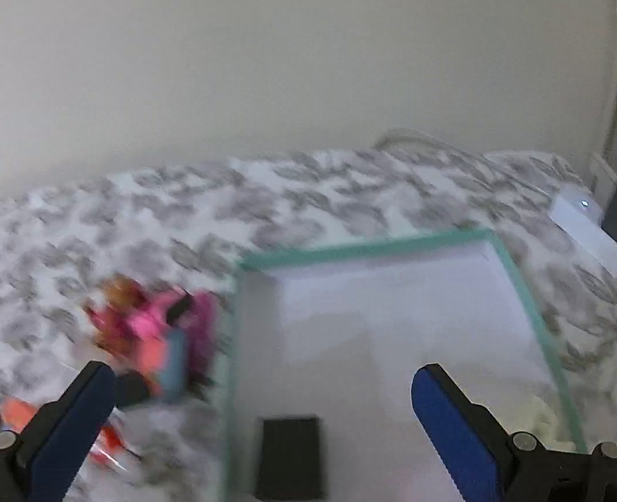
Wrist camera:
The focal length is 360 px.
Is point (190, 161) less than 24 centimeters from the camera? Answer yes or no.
No

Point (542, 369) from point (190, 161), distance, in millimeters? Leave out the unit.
511

